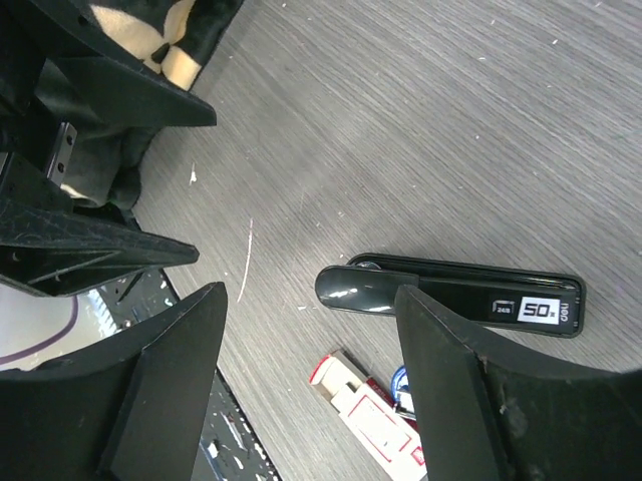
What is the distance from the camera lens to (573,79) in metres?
0.24

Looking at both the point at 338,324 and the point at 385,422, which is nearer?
the point at 385,422

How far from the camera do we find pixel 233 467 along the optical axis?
1.198ft

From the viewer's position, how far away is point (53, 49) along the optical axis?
0.655ft

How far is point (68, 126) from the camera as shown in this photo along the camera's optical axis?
0.24 meters

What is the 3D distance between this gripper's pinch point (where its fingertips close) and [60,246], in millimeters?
113

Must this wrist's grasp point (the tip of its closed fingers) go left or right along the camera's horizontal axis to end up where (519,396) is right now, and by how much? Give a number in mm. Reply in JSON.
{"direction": "right", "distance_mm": 33}

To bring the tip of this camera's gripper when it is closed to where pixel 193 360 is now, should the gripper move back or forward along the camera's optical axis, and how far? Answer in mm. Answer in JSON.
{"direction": "back", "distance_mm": 40}

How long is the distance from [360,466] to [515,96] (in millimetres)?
286

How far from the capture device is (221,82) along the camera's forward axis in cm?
40.2

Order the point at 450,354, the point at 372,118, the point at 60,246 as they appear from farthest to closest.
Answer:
the point at 372,118 > the point at 60,246 > the point at 450,354

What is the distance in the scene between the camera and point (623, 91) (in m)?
0.22

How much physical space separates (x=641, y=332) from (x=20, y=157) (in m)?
0.34

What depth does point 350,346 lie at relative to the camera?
0.31 m

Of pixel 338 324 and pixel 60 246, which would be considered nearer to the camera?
pixel 60 246

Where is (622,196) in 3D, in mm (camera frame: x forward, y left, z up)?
(222, -175, 27)

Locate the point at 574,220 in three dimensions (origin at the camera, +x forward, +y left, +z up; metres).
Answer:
(0.234, -0.155, 0.014)

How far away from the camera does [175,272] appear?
0.42 meters

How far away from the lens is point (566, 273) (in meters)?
0.23

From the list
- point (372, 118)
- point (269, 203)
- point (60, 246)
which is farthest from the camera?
point (269, 203)

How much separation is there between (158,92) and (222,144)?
172 millimetres

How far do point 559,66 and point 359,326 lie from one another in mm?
219

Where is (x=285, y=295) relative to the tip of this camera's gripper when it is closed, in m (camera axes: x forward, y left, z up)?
(0.195, 0.024, -0.026)

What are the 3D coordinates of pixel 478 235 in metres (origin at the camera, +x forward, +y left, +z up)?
(0.262, -0.109, 0.006)

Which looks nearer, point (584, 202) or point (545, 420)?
point (545, 420)

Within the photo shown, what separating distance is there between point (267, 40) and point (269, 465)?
0.39 meters

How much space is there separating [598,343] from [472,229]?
0.316ft
